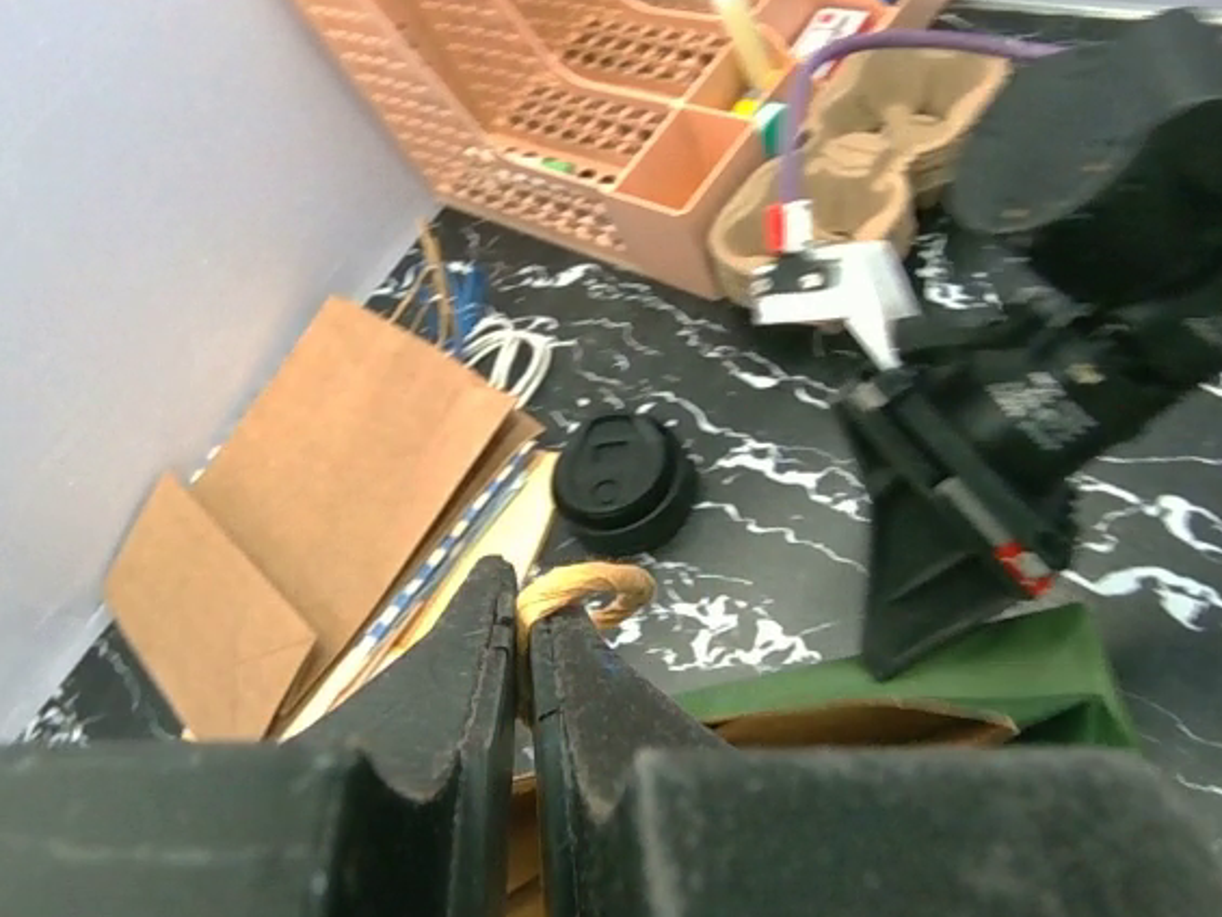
Q: What's the actual width across the black lid?
A: about 0.089 meters
